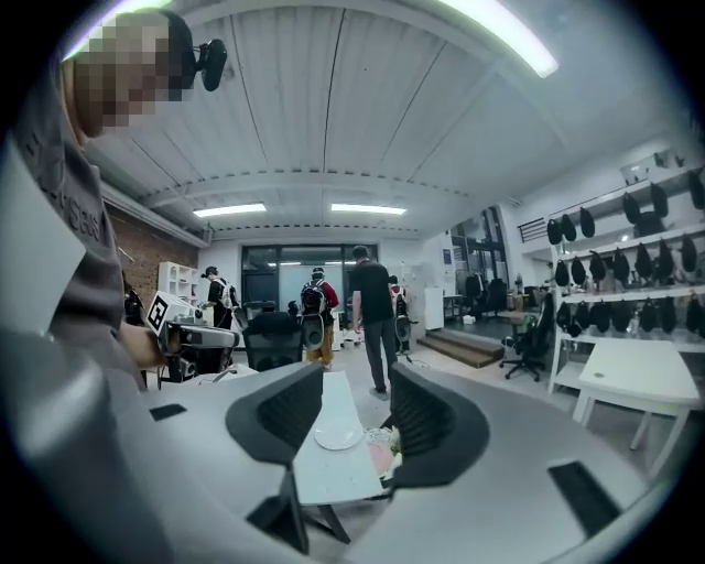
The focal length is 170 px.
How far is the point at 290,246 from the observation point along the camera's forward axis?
4.11 metres

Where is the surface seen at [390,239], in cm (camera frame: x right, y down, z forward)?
(93.2, -117.7, 439.5)

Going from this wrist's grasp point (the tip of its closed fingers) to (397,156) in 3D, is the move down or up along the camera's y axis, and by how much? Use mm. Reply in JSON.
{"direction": "up", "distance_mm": 1672}

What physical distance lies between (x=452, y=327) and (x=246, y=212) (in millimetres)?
5304

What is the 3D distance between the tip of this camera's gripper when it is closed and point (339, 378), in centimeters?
86.8

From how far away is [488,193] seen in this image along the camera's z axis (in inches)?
89.85

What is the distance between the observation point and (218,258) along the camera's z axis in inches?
135.45

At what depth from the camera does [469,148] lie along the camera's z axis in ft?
4.93

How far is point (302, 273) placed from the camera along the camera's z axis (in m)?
4.12

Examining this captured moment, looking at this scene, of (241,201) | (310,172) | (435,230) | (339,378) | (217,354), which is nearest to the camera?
(217,354)

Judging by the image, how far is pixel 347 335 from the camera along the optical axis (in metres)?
3.81

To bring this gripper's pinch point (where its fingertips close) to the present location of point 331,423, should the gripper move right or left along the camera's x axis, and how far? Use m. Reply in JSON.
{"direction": "left", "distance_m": 0.083}

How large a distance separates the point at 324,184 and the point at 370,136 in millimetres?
885

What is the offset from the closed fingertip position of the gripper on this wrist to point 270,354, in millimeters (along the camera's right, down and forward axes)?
(-694, 531, 1104)

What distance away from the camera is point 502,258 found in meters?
4.56

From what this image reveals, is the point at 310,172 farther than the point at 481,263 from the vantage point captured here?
No

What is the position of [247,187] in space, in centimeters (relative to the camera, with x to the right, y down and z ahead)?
(-149.6, -130.6, 186.4)

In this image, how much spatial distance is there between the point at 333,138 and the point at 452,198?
2.25 meters

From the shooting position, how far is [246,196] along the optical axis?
7.631 feet

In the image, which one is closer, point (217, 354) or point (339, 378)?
point (217, 354)

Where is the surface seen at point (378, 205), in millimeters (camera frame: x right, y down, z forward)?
(340, -1189, 2406)

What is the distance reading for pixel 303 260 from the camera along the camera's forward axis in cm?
416.0

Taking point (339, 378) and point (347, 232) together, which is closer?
point (339, 378)

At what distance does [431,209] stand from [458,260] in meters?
2.34

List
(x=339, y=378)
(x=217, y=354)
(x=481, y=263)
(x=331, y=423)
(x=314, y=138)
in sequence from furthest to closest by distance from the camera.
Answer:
(x=481, y=263) → (x=314, y=138) → (x=339, y=378) → (x=331, y=423) → (x=217, y=354)

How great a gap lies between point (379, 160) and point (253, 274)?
12.387 ft

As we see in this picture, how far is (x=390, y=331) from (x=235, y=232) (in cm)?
420.2
